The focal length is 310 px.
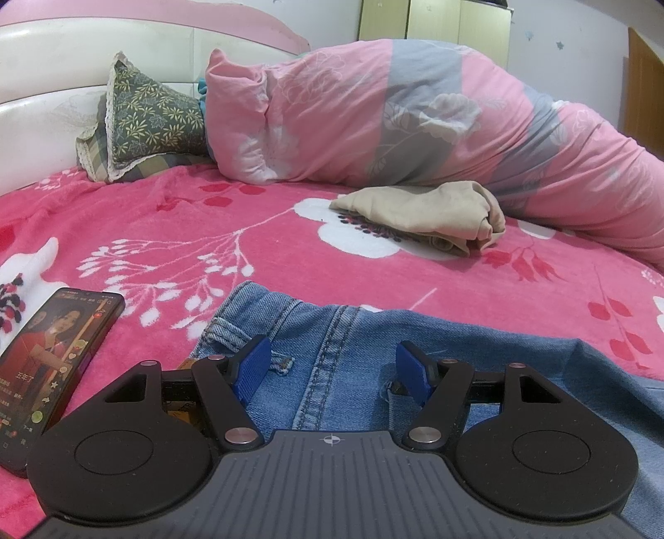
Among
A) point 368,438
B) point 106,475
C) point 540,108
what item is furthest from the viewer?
point 540,108

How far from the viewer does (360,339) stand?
0.153 m

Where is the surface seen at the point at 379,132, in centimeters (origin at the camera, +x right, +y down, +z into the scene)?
(7.3, -22.0, 44.6)

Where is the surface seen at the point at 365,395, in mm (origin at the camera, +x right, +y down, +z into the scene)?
(15, 56, 135)

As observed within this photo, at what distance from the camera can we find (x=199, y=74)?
71.4cm

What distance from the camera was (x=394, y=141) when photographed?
0.454 m

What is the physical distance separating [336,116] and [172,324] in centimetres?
39.4

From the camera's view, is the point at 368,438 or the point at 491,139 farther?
the point at 491,139

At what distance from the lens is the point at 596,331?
0.804ft

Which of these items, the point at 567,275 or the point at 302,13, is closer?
the point at 567,275

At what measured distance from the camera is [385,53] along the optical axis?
40.9 cm

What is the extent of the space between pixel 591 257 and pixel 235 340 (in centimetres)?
60.4

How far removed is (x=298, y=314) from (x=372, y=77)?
0.414 metres

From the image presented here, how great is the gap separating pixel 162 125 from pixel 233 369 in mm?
550

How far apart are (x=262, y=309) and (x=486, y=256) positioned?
1.068 feet

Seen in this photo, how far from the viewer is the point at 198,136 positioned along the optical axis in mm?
527

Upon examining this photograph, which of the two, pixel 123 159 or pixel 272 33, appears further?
pixel 272 33

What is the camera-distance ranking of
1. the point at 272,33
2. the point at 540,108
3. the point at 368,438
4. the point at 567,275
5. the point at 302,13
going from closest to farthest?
the point at 368,438 → the point at 567,275 → the point at 540,108 → the point at 272,33 → the point at 302,13

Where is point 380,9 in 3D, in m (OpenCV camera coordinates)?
(0.315, -1.757, 1.494)

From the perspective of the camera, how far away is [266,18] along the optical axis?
894 mm

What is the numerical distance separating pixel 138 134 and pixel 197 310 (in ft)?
1.420

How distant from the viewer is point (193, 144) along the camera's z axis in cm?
52.6

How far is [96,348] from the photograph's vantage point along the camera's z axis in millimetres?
148
